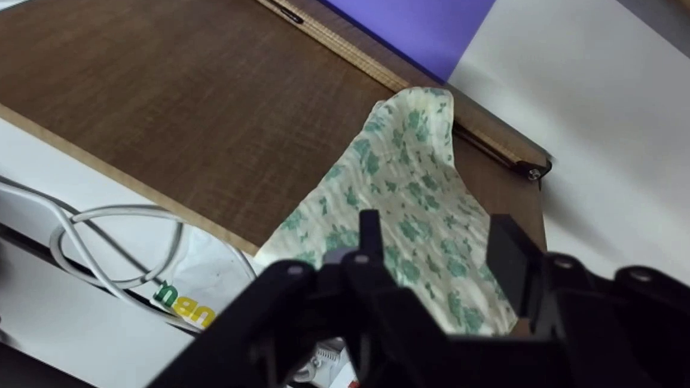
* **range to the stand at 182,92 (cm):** 28
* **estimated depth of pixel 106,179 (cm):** 50
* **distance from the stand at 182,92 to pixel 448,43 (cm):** 27
